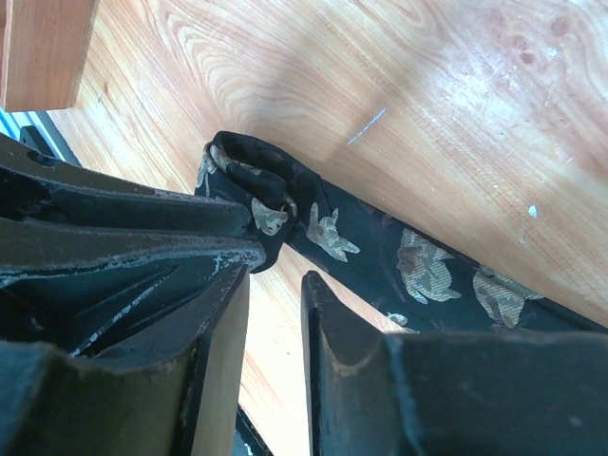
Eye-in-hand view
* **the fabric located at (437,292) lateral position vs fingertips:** 2.5 inches right
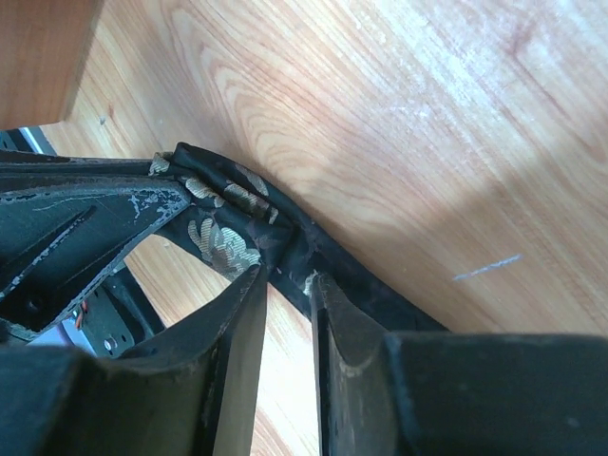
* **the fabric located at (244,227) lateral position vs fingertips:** 0.7 inches left
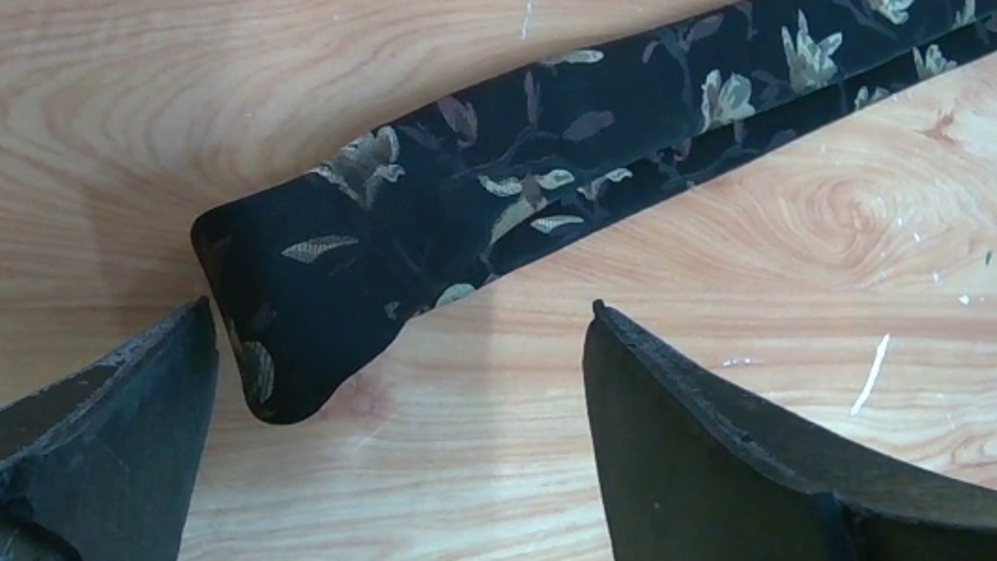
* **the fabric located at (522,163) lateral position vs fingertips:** 1.1 inches right
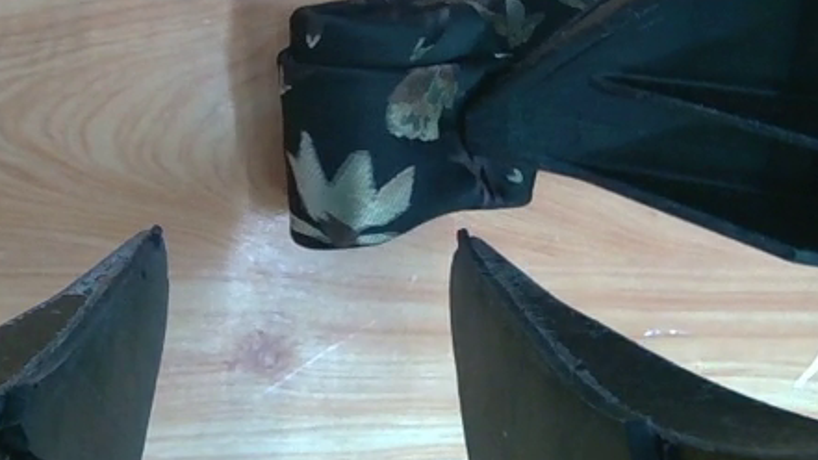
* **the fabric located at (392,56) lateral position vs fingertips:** 0.7 inches right
